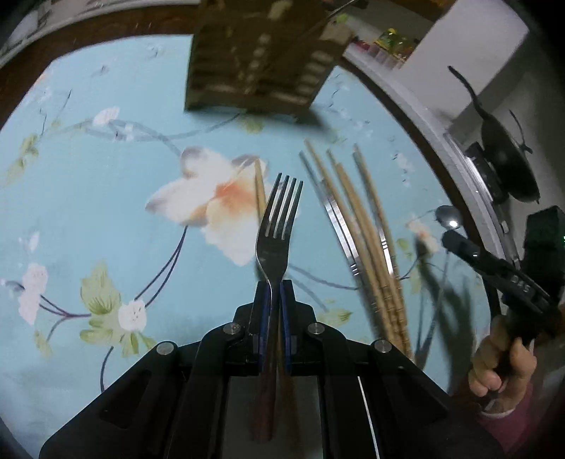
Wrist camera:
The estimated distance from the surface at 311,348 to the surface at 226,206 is 11.9 cm.
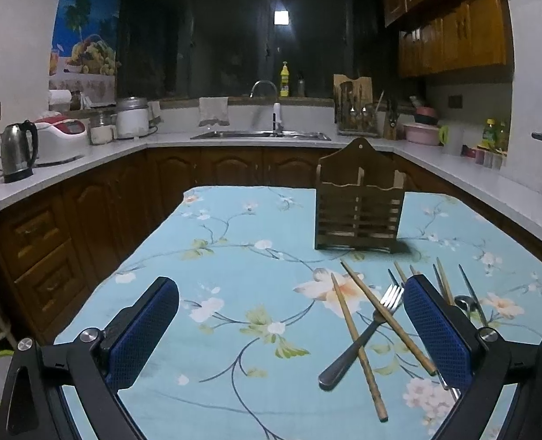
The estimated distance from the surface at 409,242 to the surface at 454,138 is 110.4 cm.
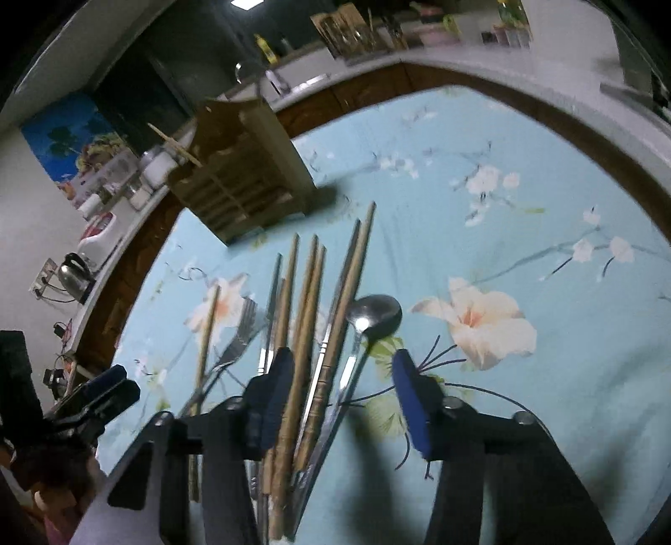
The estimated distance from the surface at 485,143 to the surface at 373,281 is 22.2 cm.
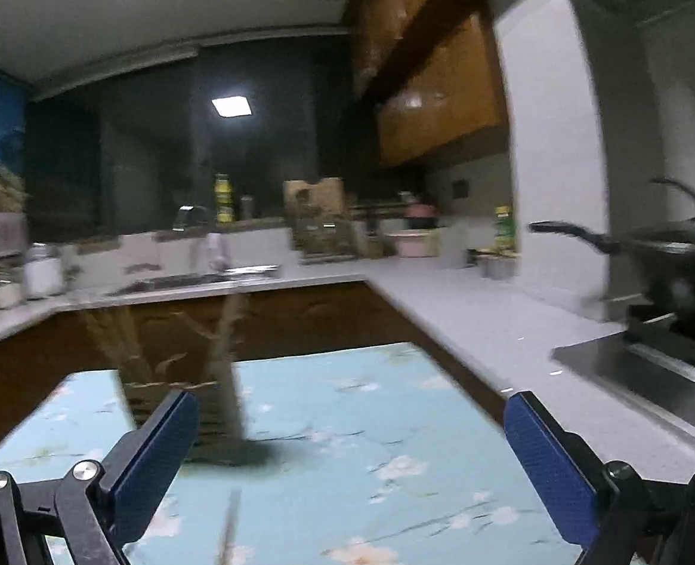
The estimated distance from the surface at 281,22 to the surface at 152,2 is 81.7 cm.
